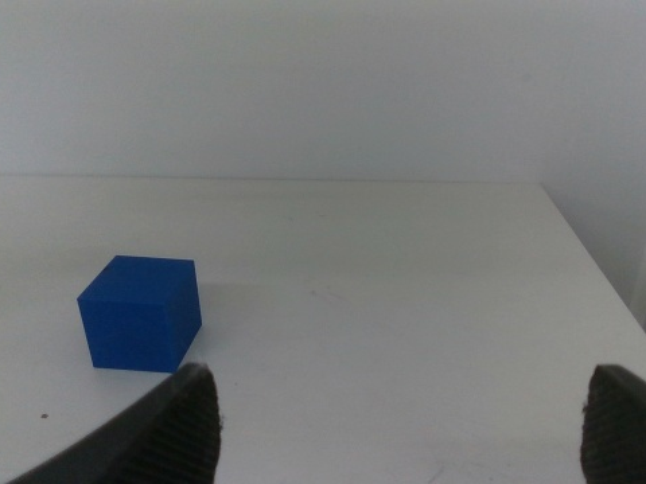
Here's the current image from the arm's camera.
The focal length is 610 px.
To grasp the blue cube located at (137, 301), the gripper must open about seven centimetres.
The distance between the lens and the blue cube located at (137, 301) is thirty-five centimetres.
